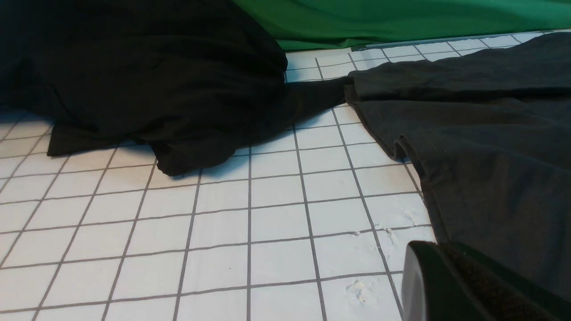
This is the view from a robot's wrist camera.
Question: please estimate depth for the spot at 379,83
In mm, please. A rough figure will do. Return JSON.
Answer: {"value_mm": 456}

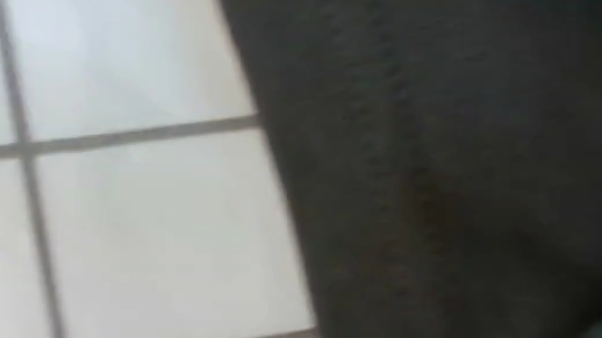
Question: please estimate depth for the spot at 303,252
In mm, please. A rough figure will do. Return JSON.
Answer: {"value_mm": 172}

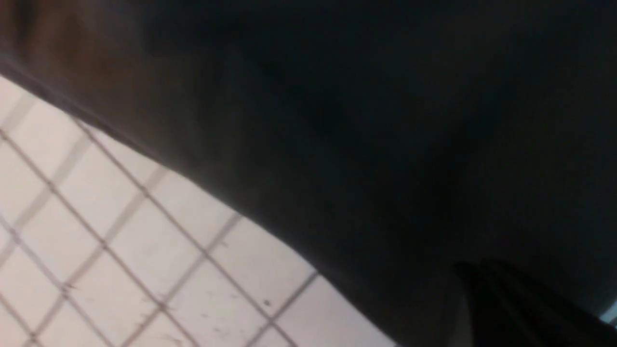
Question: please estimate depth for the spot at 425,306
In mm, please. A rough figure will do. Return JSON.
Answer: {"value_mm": 170}

